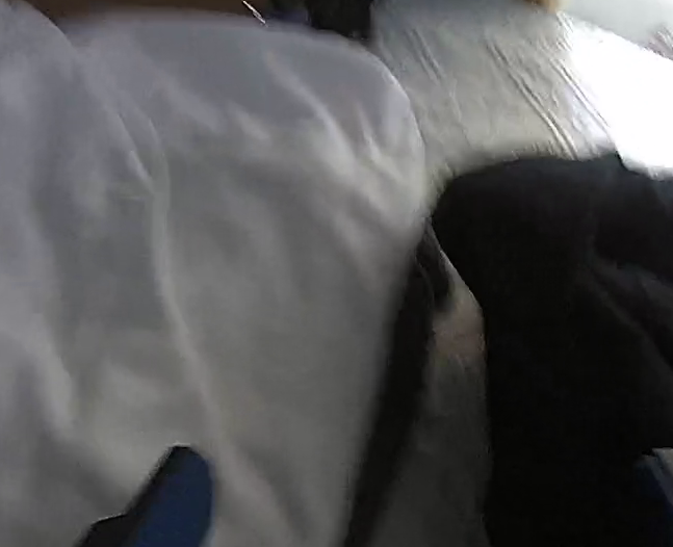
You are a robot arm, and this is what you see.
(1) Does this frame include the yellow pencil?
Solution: Nope.
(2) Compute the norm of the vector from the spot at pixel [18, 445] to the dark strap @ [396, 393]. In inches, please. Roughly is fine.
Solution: Measured in 3D, the distance from the spot at pixel [18, 445] to the dark strap @ [396, 393] is 3 inches.
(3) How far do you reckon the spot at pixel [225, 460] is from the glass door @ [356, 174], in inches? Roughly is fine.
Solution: I'd need a view that shows the glass door, and this one doesn't.
